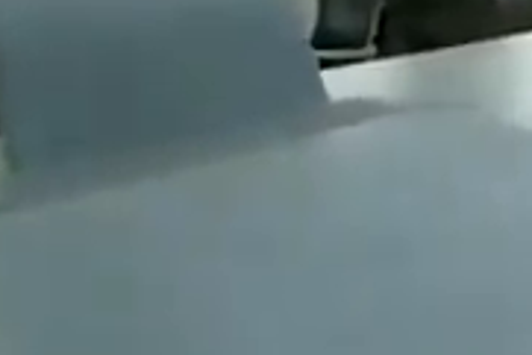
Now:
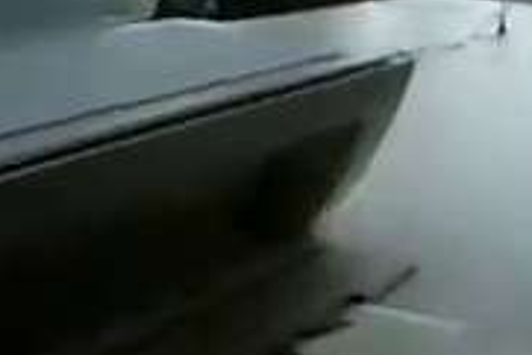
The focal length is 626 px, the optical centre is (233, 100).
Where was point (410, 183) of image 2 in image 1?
out of view
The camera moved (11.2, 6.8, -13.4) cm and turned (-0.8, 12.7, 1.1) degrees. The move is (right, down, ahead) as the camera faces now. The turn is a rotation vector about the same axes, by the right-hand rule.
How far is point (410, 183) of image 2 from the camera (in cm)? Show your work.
Match in image 1: out of view, so can't triangulate
Depth: about 55.9 cm
